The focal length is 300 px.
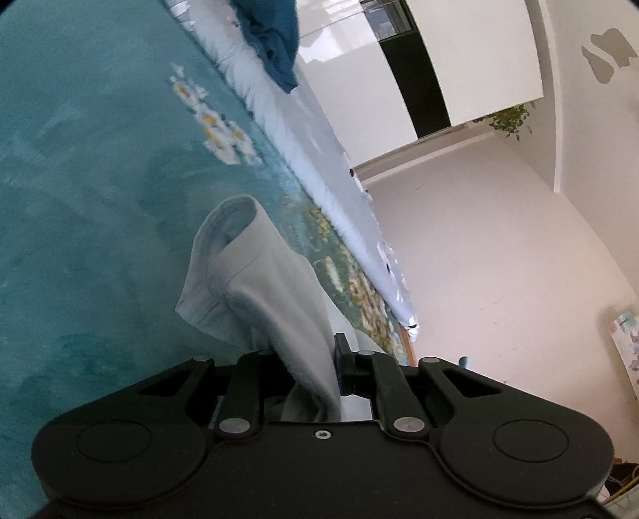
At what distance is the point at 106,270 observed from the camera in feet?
0.500

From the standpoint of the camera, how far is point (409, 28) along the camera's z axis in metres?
1.352

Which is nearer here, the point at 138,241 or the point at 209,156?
the point at 138,241

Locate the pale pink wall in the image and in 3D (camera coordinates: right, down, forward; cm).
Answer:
(499,272), at (150.0, 4.6, 223.3)

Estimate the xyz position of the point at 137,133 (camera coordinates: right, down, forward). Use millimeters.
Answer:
(-173, -124, 218)

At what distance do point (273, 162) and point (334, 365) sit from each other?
1.673 ft

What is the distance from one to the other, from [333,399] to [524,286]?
2552 mm

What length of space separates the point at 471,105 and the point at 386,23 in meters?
0.874

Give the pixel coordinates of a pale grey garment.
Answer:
[276,296]

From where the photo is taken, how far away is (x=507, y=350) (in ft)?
6.111

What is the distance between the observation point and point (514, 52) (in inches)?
54.41

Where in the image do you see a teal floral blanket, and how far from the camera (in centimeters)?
(80, 200), 14.4 centimeters

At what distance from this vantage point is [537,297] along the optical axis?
194.3cm

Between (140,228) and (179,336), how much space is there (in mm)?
87

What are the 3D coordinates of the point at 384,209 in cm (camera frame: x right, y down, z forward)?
(69.5, -65.3, 332.4)

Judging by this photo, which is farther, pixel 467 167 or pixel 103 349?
pixel 467 167

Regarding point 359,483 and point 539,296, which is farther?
point 539,296

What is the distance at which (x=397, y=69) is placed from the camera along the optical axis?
5.154ft

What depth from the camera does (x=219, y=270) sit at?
0.333 ft

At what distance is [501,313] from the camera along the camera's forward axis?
2.038 metres
